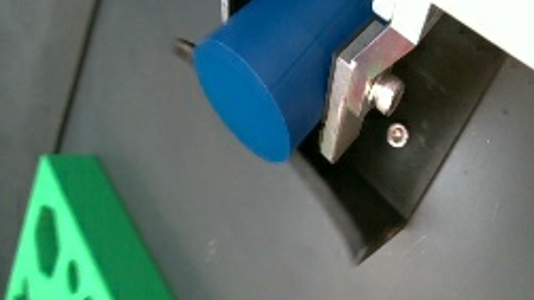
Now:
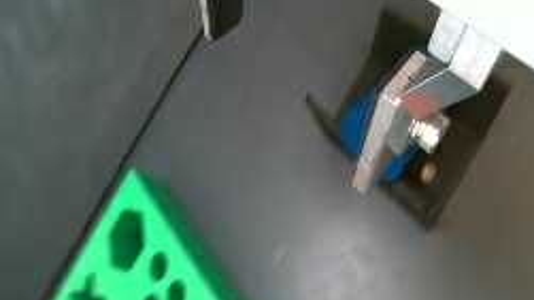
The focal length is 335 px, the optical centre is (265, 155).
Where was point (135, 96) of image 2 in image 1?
[51, 53]
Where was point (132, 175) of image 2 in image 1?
[45, 162]
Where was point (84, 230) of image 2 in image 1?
hidden
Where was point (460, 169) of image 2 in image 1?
[458, 120]
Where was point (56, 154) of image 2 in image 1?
out of view
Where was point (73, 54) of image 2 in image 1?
out of view
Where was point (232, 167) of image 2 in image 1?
[157, 131]
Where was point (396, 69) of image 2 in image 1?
on the gripper
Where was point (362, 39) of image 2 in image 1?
out of view
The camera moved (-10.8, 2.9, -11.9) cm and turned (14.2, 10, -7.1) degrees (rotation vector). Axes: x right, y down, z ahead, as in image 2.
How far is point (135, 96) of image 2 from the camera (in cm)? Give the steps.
Same point in image 1: (51, 53)
Lens distortion: small, but non-square pixels can throw off triangulation
Depth by eye ≈ 43.8 cm
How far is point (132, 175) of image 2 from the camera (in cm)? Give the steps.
Same point in image 1: (45, 162)
Lens distortion: small
Corrected for the turn = (45, 162) rotated by (-14.2, -10, 7.1) degrees = (-64, 218)
Shift in x = -64 - 132 = -196 px
Pixels from centre = -64 - 265 = -329 px
Depth = (focal length × move right - pixels from centre × move ahead) / shift = (335 × (-10.8) - (-329) × (-11.9)) / (-196) = (-3618 - 3915.1) / (-196) = -7533.1 / (-196) = 38.4 cm
